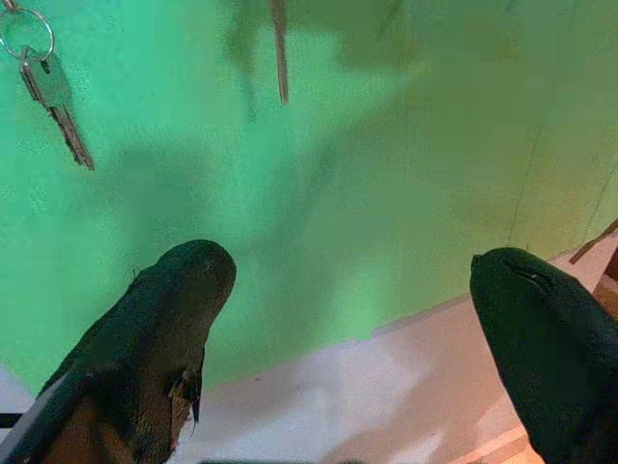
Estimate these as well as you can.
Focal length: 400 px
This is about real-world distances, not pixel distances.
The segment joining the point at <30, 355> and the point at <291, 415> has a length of 0.256 m.
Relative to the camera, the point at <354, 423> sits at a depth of 0.486 m.
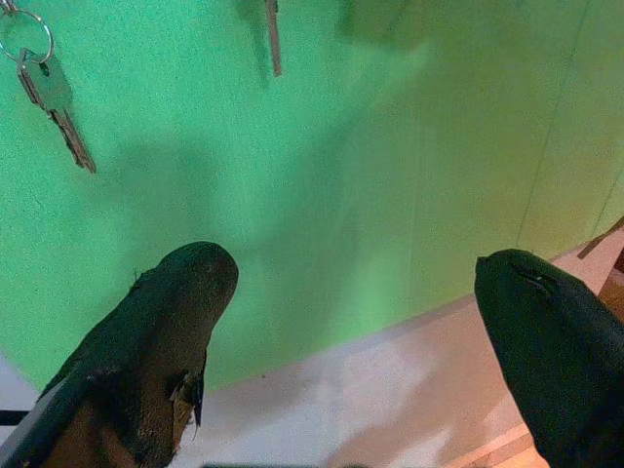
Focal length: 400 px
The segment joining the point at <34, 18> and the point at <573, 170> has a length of 0.400 m.
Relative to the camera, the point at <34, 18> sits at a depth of 0.159 m.
